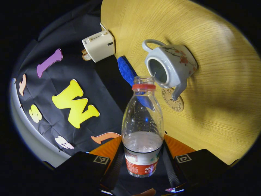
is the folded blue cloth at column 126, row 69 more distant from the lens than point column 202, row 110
Yes.
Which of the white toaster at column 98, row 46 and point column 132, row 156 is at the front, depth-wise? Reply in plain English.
In the comparison between the white toaster at column 98, row 46 and point column 132, row 156, the closer to the camera is point column 132, row 156.
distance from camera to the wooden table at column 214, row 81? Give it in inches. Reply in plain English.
Relative to the camera, the wooden table at column 214, row 81 sits at a depth of 3.3 inches.
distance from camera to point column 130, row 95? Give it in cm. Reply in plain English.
The camera is separated from point column 130, row 95 by 57.9 centimeters.
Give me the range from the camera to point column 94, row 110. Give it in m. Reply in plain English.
Relative to the camera, point column 94, row 110 sits at a depth of 0.561 meters.
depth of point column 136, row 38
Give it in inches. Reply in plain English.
Point column 136, row 38 lies at roughly 7.9 inches from the camera.
